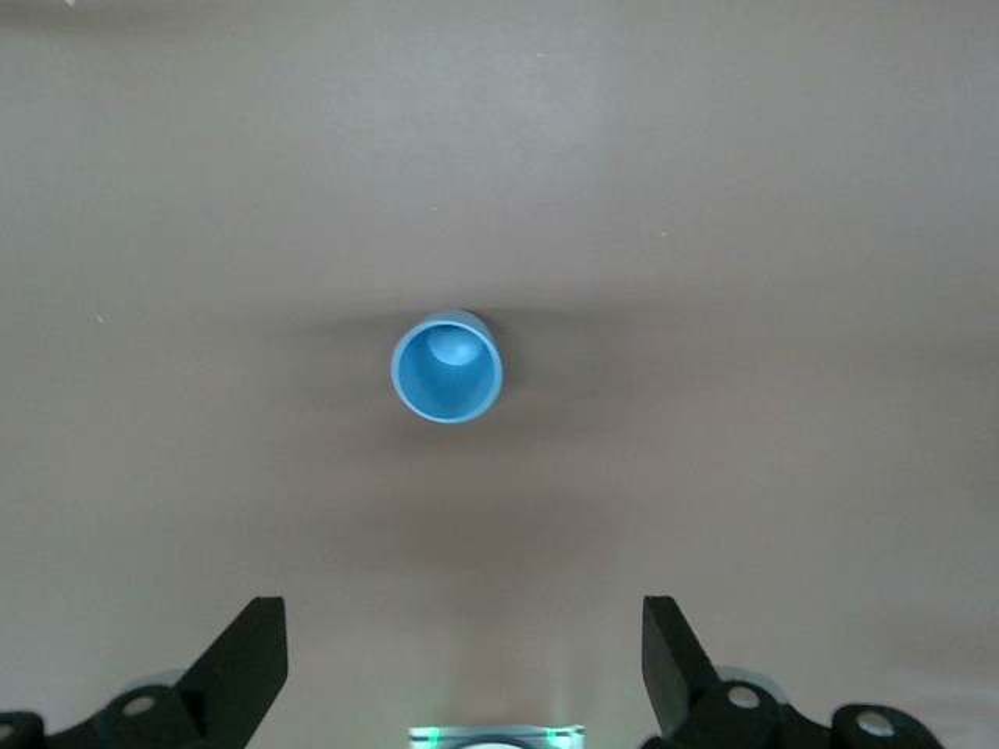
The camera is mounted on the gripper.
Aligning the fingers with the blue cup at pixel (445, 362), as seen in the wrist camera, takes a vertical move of 4.5 centimeters up.
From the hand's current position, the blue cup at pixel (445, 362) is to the left.
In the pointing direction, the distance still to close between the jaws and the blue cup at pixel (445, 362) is 38.5 centimeters.
